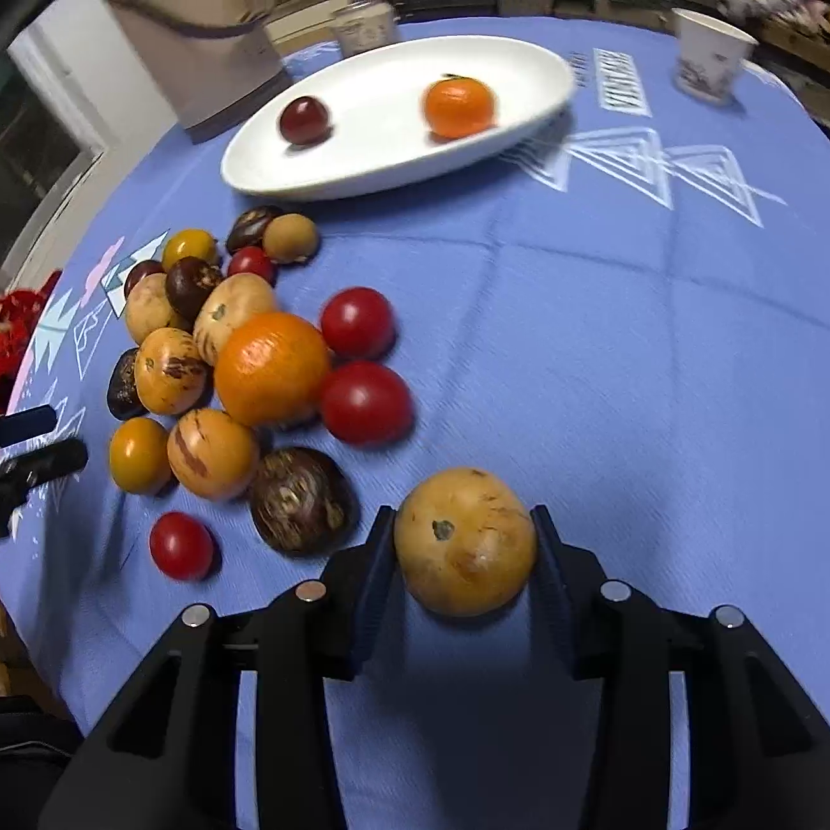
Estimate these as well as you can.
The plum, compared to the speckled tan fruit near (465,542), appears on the left side in the image.
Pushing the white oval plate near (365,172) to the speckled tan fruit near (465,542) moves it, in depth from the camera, closer
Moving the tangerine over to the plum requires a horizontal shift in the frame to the left.
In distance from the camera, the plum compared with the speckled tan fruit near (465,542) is farther.
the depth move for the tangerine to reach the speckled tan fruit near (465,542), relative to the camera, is closer
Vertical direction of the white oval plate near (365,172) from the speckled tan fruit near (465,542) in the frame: up
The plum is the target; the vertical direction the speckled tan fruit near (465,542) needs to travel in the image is up.
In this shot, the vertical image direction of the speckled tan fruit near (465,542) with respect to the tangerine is down.
